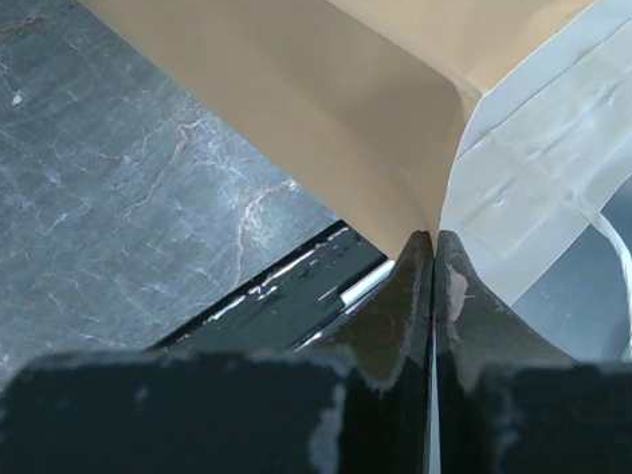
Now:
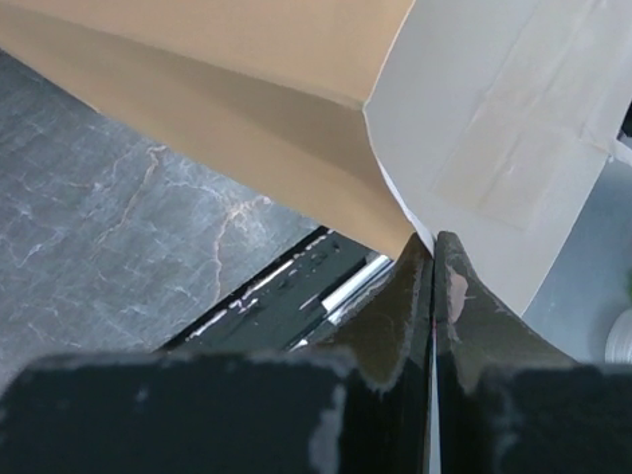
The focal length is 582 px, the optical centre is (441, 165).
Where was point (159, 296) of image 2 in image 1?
[179, 276]
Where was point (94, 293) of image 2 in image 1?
[116, 268]
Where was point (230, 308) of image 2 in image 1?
[249, 294]
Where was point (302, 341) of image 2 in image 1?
[317, 334]
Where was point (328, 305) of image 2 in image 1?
[346, 299]
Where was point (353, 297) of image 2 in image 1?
[371, 292]
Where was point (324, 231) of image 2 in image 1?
[344, 224]
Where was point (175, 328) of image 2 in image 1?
[193, 310]
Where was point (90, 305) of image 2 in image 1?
[111, 280]
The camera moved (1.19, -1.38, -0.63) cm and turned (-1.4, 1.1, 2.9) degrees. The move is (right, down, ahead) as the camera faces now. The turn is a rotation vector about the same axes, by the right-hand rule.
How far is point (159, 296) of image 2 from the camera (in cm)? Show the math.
In image 1: (179, 276)
Lens distortion: small
Corrected for the turn = (179, 276) rotated by (1.4, -1.1, -2.9) degrees = (172, 276)
Disparity in y = 276 - 296 = -20 px
Pixels from centre = 276 - 165 = 111 px
Depth = (focal length * move down - pixels from centre * move ahead) / disparity = (582 * (-1.38) - 111 * (-0.63)) / (-20) = (-803.16 - (-69.93)) / (-20) = -733.23 / (-20) = 36.7 cm
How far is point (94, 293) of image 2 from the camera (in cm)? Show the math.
In image 1: (116, 268)
Lens distortion: small
Corrected for the turn = (116, 268) rotated by (1.4, -1.1, -2.9) degrees = (108, 271)
Disparity in y = 271 - 293 = -22 px
Pixels from centre = 271 - 165 = 106 px
Depth = (focal length * move down - pixels from centre * move ahead) / disparity = (582 * (-1.38) - 106 * (-0.63)) / (-22) = (-803.16 - (-66.78)) / (-22) = -736.38 / (-22) = 33.5 cm
